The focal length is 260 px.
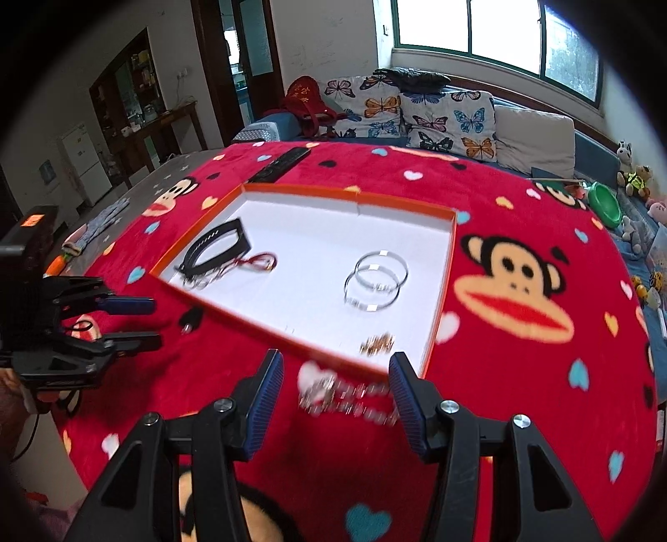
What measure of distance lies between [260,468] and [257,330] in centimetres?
10.4

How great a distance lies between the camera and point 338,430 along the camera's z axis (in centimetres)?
15.4

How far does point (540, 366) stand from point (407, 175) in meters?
0.32

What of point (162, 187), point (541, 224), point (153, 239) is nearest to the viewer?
point (541, 224)

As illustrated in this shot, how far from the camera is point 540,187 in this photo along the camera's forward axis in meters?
0.34

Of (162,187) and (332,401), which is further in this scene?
(162,187)

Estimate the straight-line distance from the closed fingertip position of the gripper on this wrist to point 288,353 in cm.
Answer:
7.6

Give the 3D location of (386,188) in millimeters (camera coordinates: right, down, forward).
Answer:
(73, -140, 335)

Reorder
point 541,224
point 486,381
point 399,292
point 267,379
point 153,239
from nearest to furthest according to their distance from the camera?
1. point 267,379
2. point 486,381
3. point 399,292
4. point 541,224
5. point 153,239

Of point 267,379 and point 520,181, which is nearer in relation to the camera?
point 267,379

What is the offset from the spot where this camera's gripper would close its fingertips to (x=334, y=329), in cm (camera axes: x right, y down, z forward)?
(-0.1, -0.4, 7.3)

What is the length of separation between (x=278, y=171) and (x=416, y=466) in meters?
0.42

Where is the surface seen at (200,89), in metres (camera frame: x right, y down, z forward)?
(-1.323, -1.964, 1.698)

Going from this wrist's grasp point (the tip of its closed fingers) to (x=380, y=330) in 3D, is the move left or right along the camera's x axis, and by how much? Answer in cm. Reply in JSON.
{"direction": "right", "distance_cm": 3.5}

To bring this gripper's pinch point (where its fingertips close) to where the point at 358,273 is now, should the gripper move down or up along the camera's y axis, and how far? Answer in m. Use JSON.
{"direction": "up", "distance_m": 0.050}

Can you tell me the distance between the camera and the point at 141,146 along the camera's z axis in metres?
1.53

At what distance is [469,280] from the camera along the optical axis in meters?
0.22

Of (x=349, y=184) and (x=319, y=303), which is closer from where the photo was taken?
(x=319, y=303)

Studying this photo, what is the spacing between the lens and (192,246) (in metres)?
0.27

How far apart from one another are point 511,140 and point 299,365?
1.69 m

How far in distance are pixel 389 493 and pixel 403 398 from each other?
94 millimetres

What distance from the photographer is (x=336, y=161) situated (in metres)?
0.41

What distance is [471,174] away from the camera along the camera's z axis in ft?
1.18

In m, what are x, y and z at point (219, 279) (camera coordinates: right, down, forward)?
(-0.123, -0.010, 0.256)

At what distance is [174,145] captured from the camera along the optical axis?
7.600 ft

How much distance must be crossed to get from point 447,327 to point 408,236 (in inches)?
4.42

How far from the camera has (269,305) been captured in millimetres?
226
